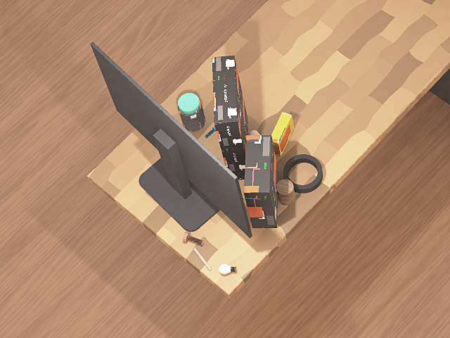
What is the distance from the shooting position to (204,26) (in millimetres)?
4176

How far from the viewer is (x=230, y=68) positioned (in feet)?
9.639

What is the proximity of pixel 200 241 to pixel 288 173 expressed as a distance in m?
0.291

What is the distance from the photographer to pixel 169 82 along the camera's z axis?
13.417 feet

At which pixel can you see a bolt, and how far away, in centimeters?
(190, 238), 305.6 centimeters

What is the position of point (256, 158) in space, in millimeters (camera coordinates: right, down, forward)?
(75, -24, 2929)

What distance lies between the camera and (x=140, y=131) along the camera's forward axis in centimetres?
311.8

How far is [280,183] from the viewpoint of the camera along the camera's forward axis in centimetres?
304.7

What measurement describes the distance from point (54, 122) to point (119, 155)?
3.004 ft

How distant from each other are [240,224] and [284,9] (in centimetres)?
72.0

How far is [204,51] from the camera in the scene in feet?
13.550

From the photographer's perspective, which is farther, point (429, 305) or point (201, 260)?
point (429, 305)

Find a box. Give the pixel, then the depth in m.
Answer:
(282, 133), 3.101 m

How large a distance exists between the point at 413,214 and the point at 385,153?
0.743 ft

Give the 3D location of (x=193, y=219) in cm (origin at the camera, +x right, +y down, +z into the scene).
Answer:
(-7.9, 12.7, 309.0)

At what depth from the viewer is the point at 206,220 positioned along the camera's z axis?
308.5 cm

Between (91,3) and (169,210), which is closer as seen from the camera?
(169,210)

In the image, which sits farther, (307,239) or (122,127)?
(122,127)

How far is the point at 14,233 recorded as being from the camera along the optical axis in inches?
153.57
